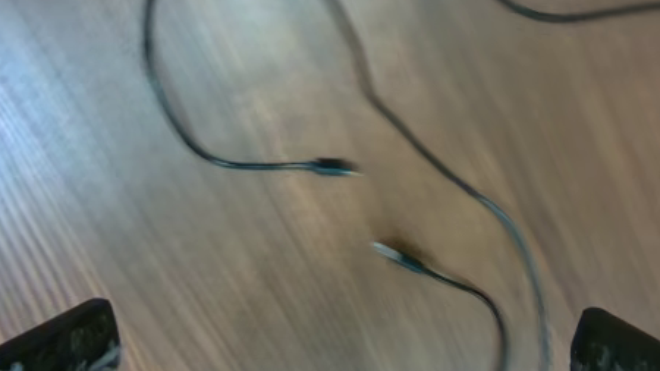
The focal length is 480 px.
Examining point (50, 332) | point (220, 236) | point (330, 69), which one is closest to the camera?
point (50, 332)

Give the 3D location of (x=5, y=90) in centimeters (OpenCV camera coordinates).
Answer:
(-17.9, -5.3, 26.6)

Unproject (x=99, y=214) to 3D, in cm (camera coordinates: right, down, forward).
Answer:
(-13.3, 1.7, 28.1)

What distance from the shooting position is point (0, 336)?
0.973 feet

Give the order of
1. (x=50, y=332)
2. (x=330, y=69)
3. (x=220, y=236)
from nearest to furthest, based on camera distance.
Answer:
(x=50, y=332)
(x=330, y=69)
(x=220, y=236)

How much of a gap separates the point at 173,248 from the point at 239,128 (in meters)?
0.081

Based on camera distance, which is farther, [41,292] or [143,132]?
[41,292]

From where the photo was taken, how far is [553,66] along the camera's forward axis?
26.3cm

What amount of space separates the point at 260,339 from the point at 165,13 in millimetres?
197

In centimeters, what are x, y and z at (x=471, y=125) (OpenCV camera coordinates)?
(8.2, -3.5, 27.0)

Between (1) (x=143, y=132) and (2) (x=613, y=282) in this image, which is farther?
(2) (x=613, y=282)

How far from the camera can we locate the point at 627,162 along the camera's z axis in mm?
275

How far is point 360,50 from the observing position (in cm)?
26.1

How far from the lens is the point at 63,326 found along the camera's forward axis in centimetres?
8.2

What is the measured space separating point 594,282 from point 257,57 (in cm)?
24.5

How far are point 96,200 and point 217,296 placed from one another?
0.090 meters

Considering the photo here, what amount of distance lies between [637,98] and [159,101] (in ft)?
0.903

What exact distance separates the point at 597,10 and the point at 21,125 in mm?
330

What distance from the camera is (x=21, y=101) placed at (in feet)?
0.876

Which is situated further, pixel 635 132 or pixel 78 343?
pixel 635 132

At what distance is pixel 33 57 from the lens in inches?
10.32

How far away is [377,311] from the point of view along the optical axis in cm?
29.4

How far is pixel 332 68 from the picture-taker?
0.263m
